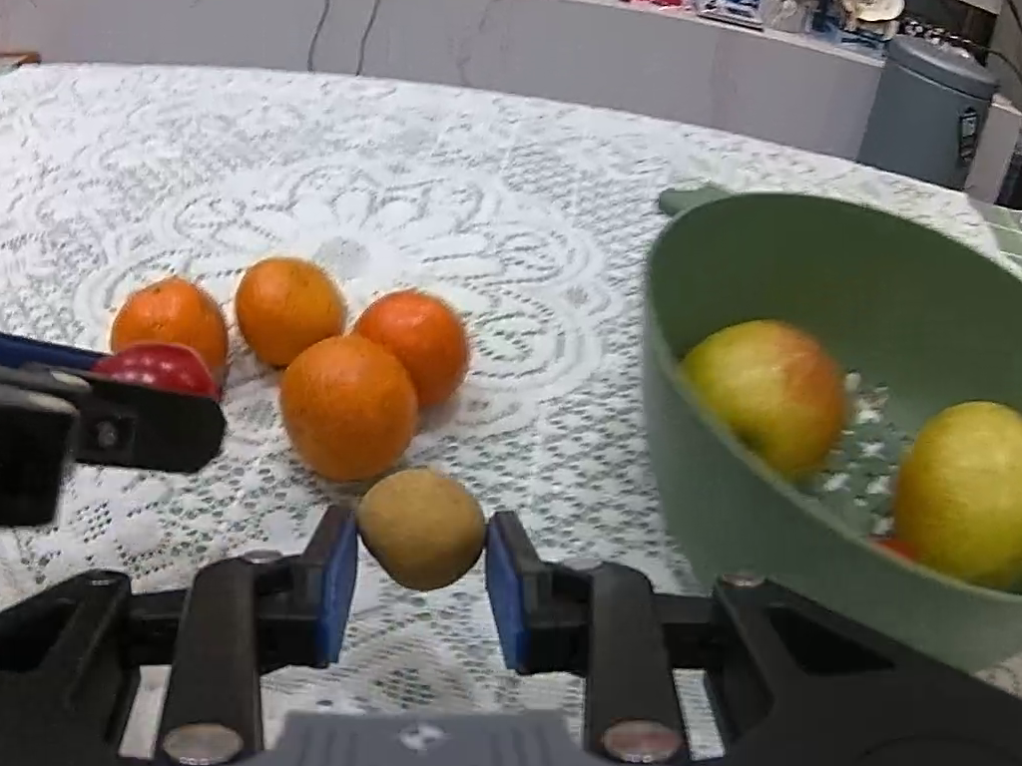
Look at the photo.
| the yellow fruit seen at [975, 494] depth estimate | 18.7 cm. |
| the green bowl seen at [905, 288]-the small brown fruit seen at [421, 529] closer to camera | The small brown fruit. |
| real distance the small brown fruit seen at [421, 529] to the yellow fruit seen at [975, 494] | 18.2 cm. |
